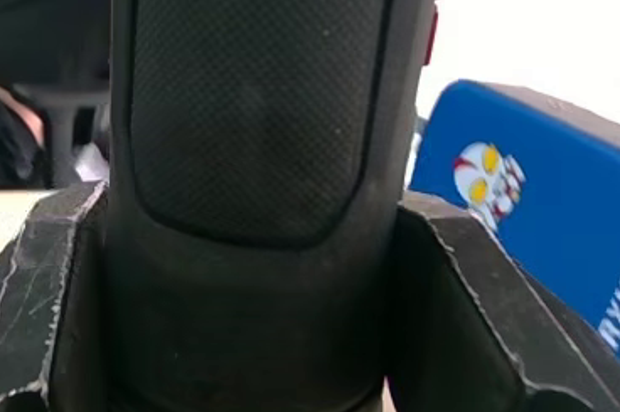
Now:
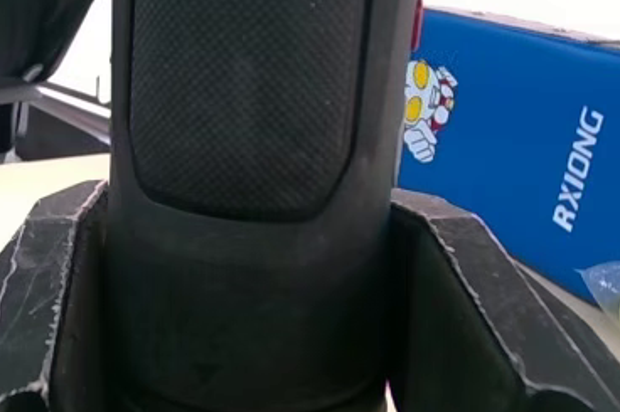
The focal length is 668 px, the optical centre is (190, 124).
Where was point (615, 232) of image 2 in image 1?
out of view
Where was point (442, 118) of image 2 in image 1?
[505, 207]
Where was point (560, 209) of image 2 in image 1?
[606, 323]
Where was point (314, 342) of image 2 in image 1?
on the gripper
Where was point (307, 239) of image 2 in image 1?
on the gripper
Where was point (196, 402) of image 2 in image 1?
on the gripper
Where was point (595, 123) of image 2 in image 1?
out of view
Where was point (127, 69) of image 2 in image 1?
on the gripper
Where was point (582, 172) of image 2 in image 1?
out of view
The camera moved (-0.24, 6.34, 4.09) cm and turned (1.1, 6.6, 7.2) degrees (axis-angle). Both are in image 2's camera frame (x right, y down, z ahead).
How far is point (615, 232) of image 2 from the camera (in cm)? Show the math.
Same point in image 1: out of view, so can't triangulate
Depth by eye ≈ 47.6 cm
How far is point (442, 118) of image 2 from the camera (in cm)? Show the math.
Same point in image 1: (505, 207)
Lens distortion: small
Without the rotation = (505, 207) rotated by (-1.1, -6.6, -7.2) degrees = (424, 182)
Disparity in y = 182 − 118 = 64 px
Pixels from centre = 182 − 124 = 58 px
Depth = (focal length × move down − pixels from centre × move ahead) / disparity = (668 × 6.34 − 58 × 4.09) / 64 = (4235.12 − 237.22) / 64 = 3997.9 / 64 = 62.5 cm
